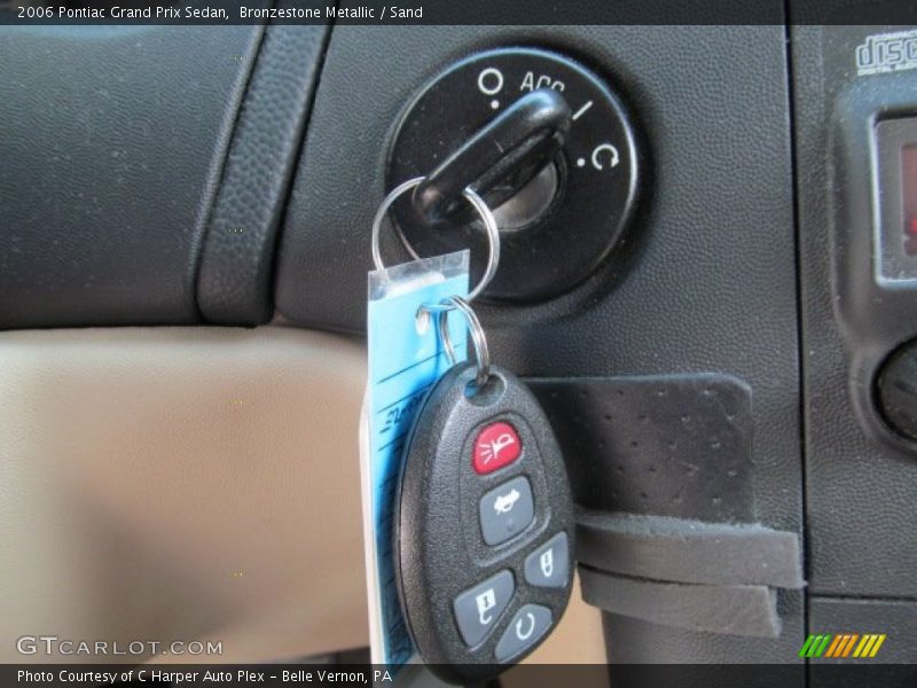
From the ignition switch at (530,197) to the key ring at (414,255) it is 30 mm.
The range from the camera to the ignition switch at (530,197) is 310 mm.
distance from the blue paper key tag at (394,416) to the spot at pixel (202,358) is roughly 87 mm
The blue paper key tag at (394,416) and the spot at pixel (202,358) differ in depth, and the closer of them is the blue paper key tag at (394,416).
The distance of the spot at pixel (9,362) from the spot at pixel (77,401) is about 22 mm.
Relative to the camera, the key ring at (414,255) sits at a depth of 314 mm.
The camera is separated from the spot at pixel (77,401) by 366 mm.
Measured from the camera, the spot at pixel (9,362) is 366 mm away.
